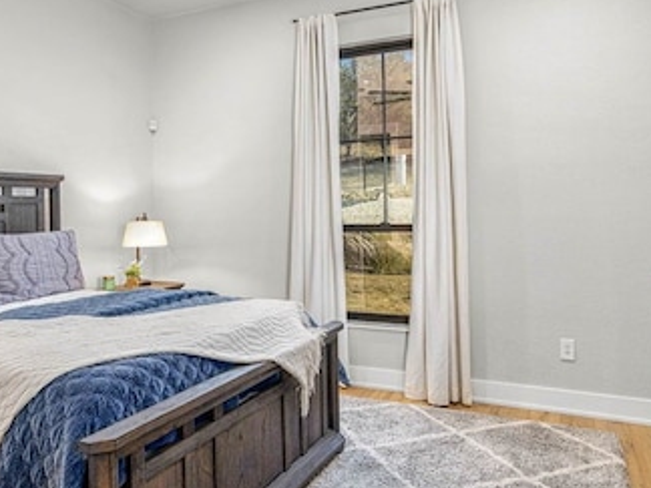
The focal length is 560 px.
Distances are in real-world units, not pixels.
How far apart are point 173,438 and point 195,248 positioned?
291cm

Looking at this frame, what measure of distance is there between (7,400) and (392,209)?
2826 mm

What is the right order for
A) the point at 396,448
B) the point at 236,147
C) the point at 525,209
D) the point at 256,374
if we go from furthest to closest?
the point at 236,147
the point at 525,209
the point at 396,448
the point at 256,374

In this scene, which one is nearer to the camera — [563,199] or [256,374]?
[256,374]

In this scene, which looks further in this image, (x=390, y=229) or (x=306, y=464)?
(x=390, y=229)

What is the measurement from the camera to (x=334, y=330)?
2.80 meters

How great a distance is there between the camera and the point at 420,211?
3.62 metres

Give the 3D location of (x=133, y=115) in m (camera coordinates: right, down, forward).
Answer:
(-1.56, -1.05, 4.51)

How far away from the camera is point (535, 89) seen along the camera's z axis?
3382 mm

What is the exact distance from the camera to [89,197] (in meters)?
4.15

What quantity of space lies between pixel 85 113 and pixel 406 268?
103 inches

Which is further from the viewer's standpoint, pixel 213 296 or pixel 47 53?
pixel 47 53

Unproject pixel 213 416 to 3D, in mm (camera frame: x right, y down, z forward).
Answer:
(-385, 593, 1956)

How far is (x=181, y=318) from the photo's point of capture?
2394 mm

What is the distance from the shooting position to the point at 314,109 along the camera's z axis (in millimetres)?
3910

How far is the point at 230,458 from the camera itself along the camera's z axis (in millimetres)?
2043

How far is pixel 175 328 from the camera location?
7.30 feet

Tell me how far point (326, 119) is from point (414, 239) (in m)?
1.05

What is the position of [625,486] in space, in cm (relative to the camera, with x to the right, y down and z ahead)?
(131, 105, 248)

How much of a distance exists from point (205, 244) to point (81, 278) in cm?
118

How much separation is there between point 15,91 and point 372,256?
8.72 ft

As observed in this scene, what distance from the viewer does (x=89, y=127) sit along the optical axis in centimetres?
413

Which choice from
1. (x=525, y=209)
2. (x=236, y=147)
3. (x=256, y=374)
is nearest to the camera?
(x=256, y=374)
